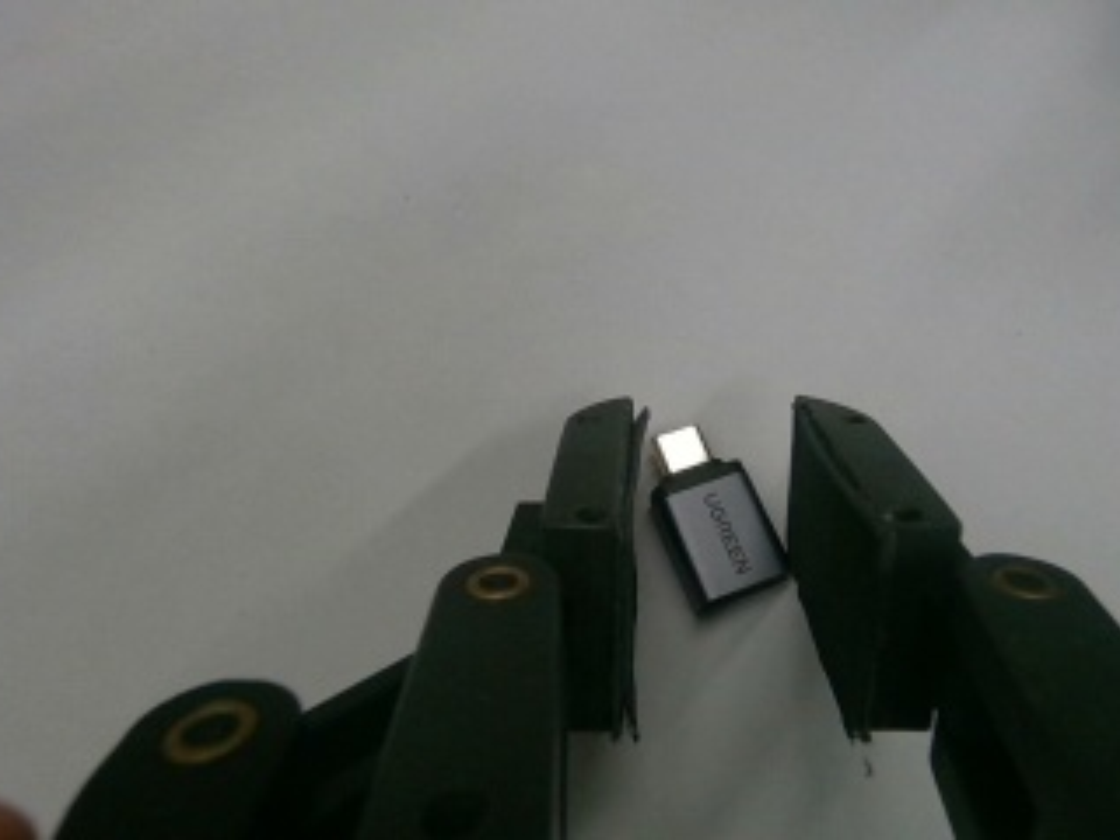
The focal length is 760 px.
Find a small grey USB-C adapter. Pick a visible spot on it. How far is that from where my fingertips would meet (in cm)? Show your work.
Where the fingertips would meet: pixel (700, 470), depth ≈ 11.4 cm
Small grey USB-C adapter: pixel (712, 523), depth ≈ 10.9 cm
Forward = object depth - fingertip depth = 10.9 - 11.4 = -0.5 cm
Right of the fingertips ≈ 0.1 cm
Down from the fingertips ≈ 0.7 cm
Total distance = √(forward² + right² + down²) = √((-0.5)² + 0.1² + 0.7²) = 0.9 cm
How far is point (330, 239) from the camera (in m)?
0.131
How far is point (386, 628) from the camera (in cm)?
10.3
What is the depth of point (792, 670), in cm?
10.6
